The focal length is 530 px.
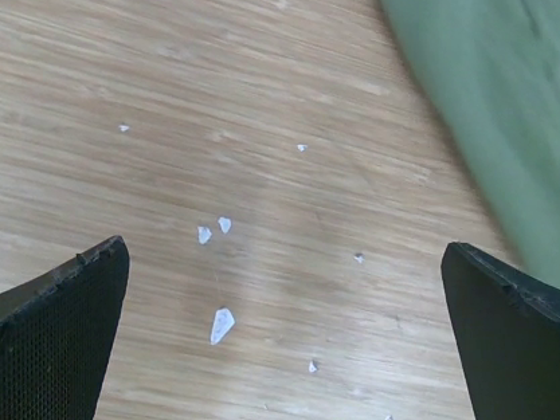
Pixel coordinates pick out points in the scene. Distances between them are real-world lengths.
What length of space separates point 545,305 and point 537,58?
0.739 ft

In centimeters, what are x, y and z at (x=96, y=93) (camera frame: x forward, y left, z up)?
(23.6, 8.2, 5.2)

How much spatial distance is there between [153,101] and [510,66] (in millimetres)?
186

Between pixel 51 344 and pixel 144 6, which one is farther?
pixel 144 6

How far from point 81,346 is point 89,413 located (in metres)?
0.018

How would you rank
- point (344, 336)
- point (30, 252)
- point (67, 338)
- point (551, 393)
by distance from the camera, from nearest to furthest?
point (551, 393)
point (67, 338)
point (30, 252)
point (344, 336)

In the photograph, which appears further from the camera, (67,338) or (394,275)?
(394,275)

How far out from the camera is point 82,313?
0.122 m

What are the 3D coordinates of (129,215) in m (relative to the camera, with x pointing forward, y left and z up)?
(0.235, 0.066, -0.002)

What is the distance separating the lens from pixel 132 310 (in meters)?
0.232

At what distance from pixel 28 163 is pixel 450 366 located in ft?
0.708

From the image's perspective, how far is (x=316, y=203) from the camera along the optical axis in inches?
9.85

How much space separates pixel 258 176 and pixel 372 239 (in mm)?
63

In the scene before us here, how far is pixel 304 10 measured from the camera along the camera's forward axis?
0.256 m

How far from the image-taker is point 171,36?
0.243 metres

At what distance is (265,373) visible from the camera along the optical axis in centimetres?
24.0

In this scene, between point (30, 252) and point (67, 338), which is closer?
point (67, 338)

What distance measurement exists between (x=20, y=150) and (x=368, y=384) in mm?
187

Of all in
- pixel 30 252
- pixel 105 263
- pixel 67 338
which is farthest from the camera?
pixel 30 252

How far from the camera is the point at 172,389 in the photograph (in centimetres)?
23.3

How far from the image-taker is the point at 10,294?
110 mm

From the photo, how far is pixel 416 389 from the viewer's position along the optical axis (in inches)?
9.93

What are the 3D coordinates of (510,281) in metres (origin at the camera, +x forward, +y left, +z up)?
(0.113, -0.050, -0.015)
